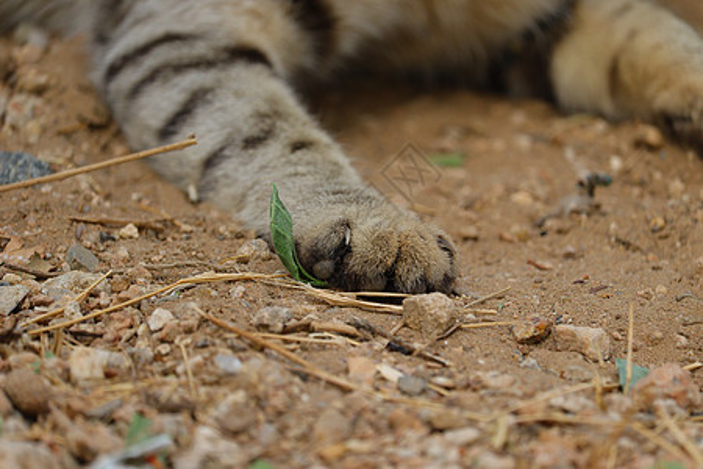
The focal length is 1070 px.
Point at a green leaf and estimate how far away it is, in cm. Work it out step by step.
Location: (286, 241)
Opposite edges: (274, 185), (305, 282)
Span in pixels = √((305 − 274)² + (282 − 185)²) = 102 px
True span ≈ 2.7 cm
Depth = focal length × true span / span in pixels = 1070 × 2.7 / 102 = 28.3 cm
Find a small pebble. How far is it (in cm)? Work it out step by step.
Location: (96, 363)
Opposite edges: (69, 365), (128, 363)
Span in pixels = √((128 − 69)² + (365 − 363)²) = 59 px
True span ≈ 1.3 cm
Depth = focal length × true span / span in pixels = 1070 × 1.3 / 59 = 23.6 cm
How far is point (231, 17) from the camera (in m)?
0.376
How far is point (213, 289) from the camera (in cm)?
27.6
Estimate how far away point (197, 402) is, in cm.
23.0
